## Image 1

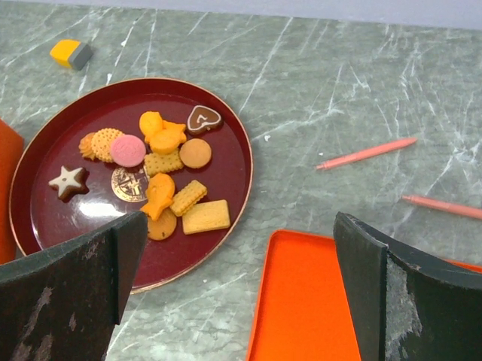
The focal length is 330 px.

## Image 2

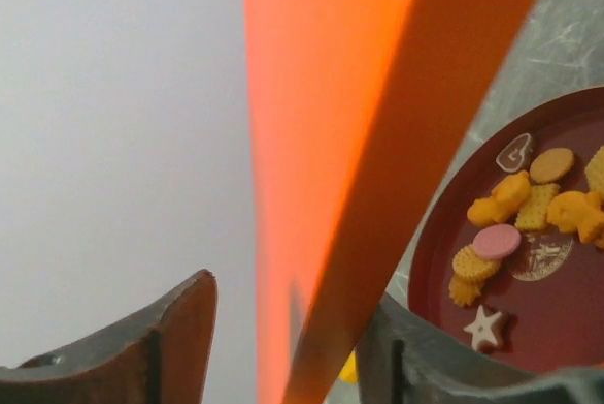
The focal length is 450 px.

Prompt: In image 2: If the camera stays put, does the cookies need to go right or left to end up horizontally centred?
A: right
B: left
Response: B

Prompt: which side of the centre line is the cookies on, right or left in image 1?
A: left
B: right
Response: A

